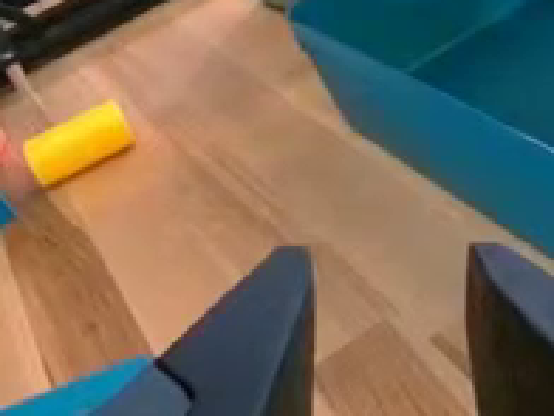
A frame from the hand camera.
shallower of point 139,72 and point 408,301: Point 408,301
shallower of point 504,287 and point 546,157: Point 504,287
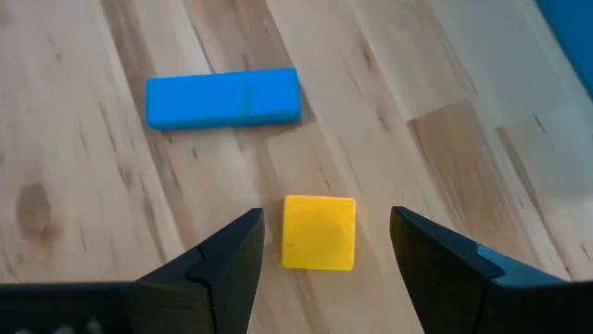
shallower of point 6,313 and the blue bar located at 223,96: Point 6,313
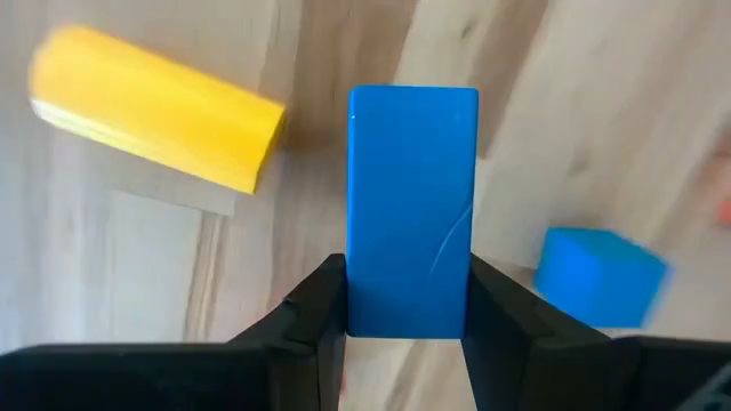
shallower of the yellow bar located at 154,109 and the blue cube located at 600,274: The yellow bar
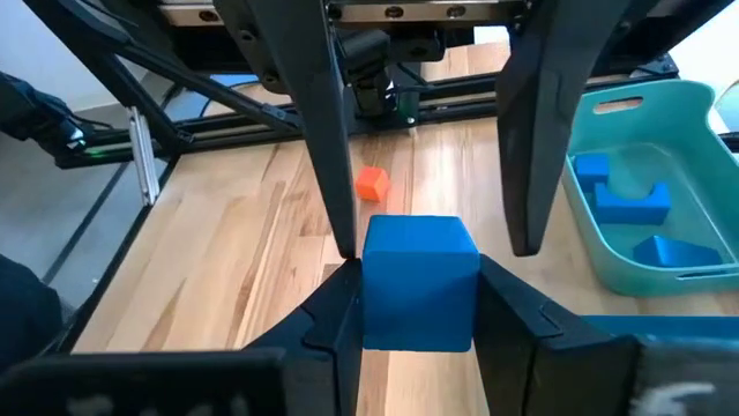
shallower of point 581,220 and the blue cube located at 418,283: The blue cube located at 418,283
